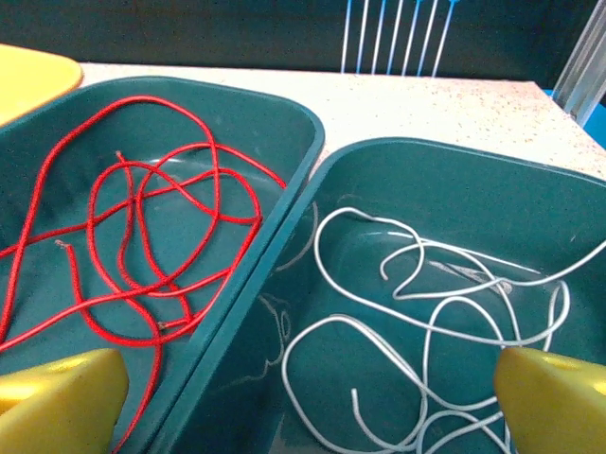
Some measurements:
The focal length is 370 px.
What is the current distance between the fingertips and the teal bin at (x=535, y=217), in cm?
16.7 cm.
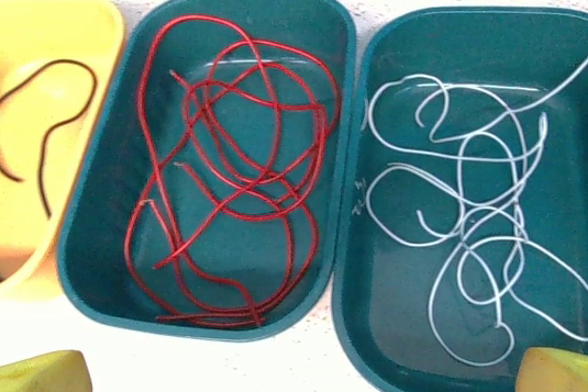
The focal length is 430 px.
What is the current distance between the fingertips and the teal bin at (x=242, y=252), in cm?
21.2 cm.
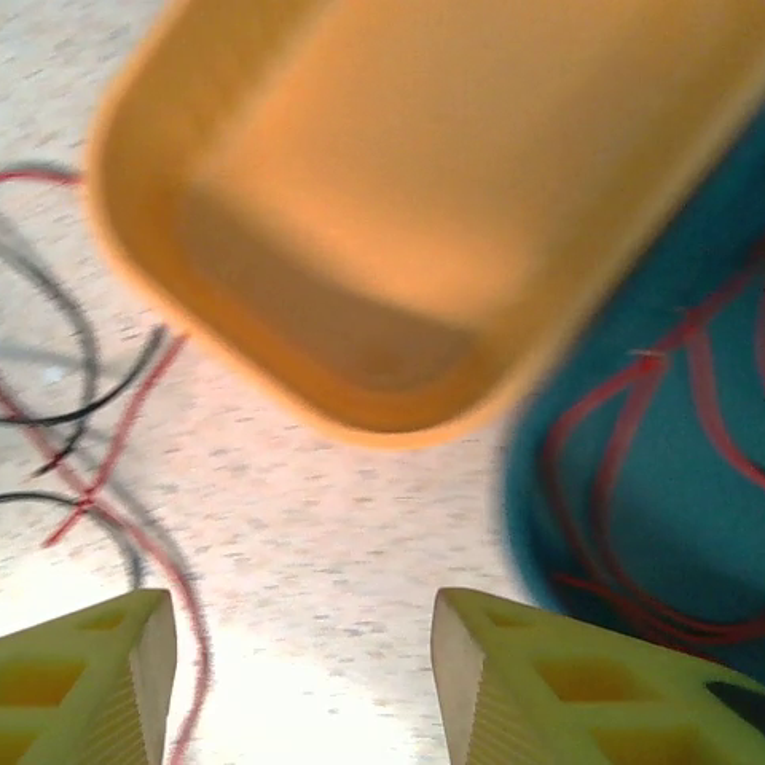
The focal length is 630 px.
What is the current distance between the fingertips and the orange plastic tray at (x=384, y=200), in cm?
19.8 cm.
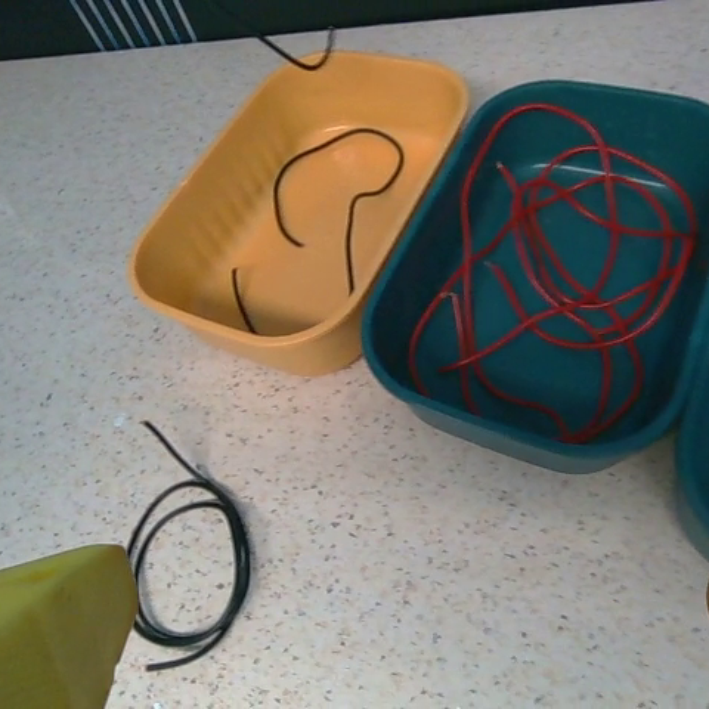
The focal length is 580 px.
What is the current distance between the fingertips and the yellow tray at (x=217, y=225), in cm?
37.6 cm.
